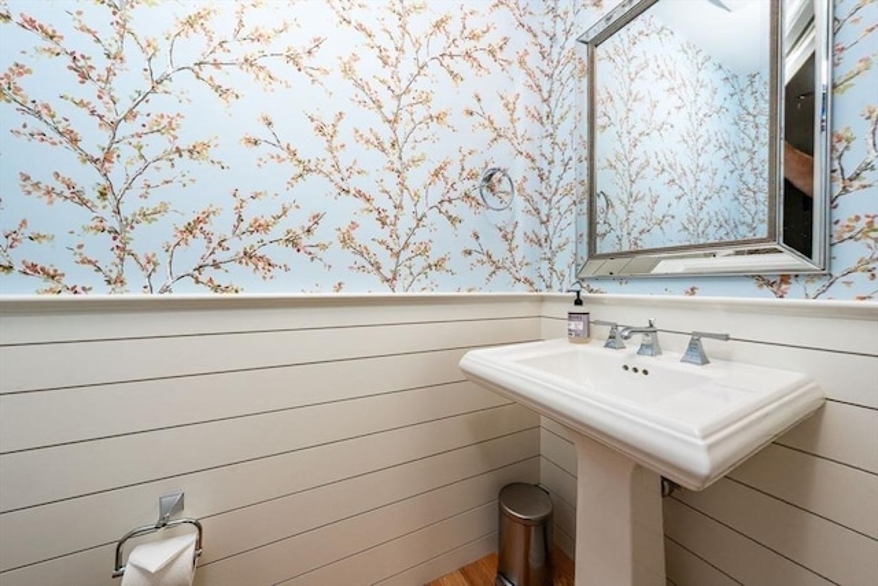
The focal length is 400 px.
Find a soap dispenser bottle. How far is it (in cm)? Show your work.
Location: (578, 323)
Endpoints: (576, 290), (579, 343)
Apparent size = √((579 - 576)² + (343 - 290)²) = 53 px
Real size ≈ 18.3 cm
Depth = focal length · real size / apparent size = 400 · 18.3 / 53 = 138.1 cm
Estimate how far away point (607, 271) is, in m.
1.378
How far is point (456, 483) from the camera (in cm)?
145.4
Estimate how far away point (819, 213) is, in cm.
91.6
